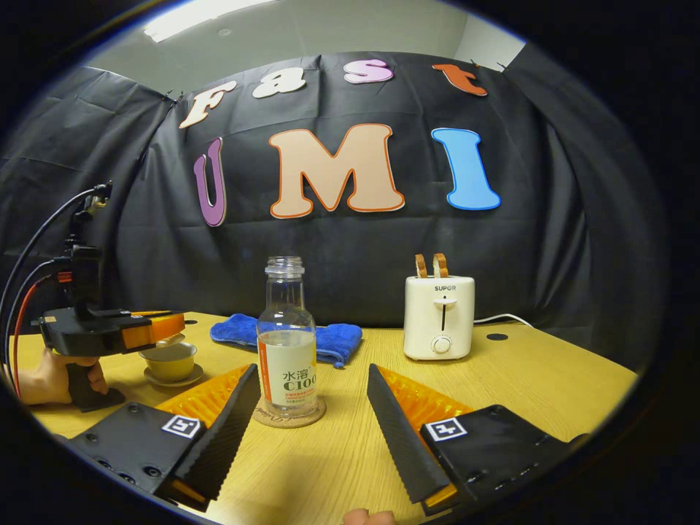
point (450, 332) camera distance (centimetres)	37.0
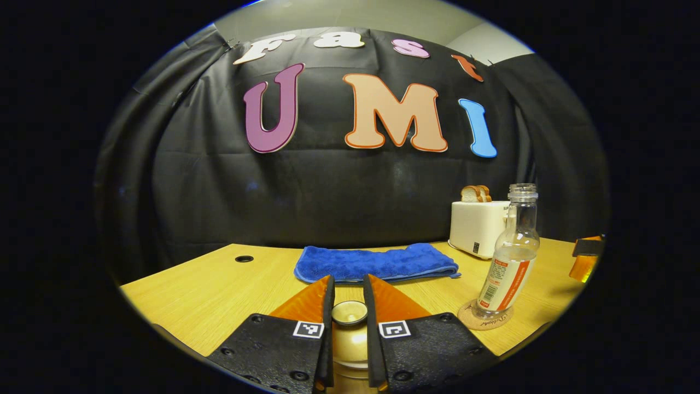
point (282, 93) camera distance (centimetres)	38.2
